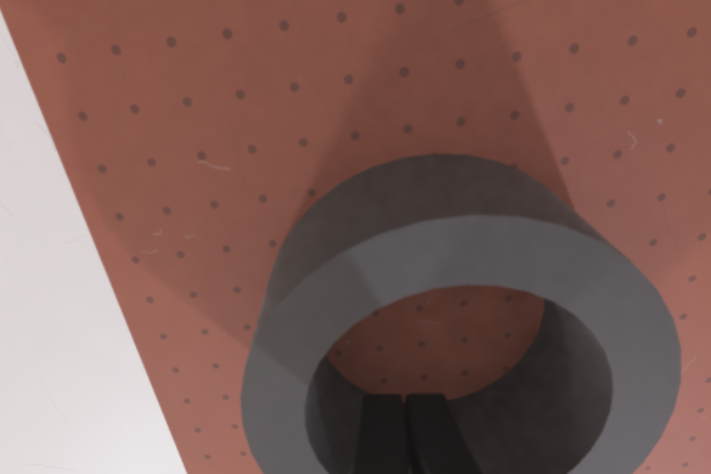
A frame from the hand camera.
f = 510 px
Q1. Straight-line distance, gripper fingertips to the roll of tape located at (512,424)?
A1. Close to 5.5 centimeters.

Q2. For alignment with the spot at (637,181), would you move the gripper left or right?
A2. Confirmed: right.

Q3. What's the fingertip-to-target distance if the target is the spot at (467,29)?
A3. The gap is 9.7 centimeters.

Q4. remaining end effector advance to the spot at (637,181)?
A4. Close to 4.7 centimeters.

